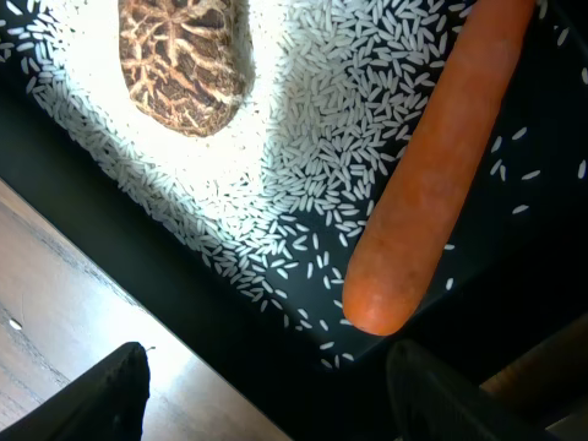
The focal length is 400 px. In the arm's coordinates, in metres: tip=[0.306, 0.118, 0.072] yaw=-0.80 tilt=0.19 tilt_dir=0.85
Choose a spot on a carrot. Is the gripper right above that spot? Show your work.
Carrot: pixel (397, 251)
Going straight down, the gripper lands at: (269, 251)
Error right in the image ≈ 0.047 m
Error up in the image ≈ 0.011 m
Image right, in the arm's axes = (cos(yaw), sin(yaw)) = (cos(-0.80), sin(-0.80)) = (0.697, -0.717)
Image up, in the arm's axes = (-sin(yaw), cos(yaw)) = (0.717, 0.697)
Move = error right · image right + error up · image up = 0.047 · (0.697, -0.717) + 0.011 · (0.717, 0.697) = (0.041, -0.026) m
Target = tip + move = (0.306, 0.118) + (0.041, -0.026) = (0.347, 0.092) m
Distance to move = √(0.041² + (-0.026)²) = 0.049 m
Lined up (within 0.02 m)? 0.049 ≥ 0.02, so no
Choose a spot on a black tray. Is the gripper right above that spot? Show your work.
Black tray: pixel (537, 268)
Going straight down, the gripper lands at: (269, 251)
Error right in the image ≈ 0.107 m
Error up in the image ≈ -0.001 m
Image right, in the arm's axes = (cos(yaw), sin(yaw)) = (cos(-0.80), sin(-0.80)) = (0.697, -0.717)
Image up, in the arm's axes = (-sin(yaw), cos(yaw)) = (0.717, 0.697)
Move = error right · image right + error up · image up = 0.107 · (0.697, -0.717) + (-0.001) · (0.717, 0.697) = (0.074, -0.077) m
Target = tip + move = (0.306, 0.118) + (0.074, -0.077) = (0.380, 0.041) m
Distance to move = √(0.074² + (-0.077)²) = 0.107 m
Lined up (within 0.02 m)? 0.107 ≥ 0.02, so no
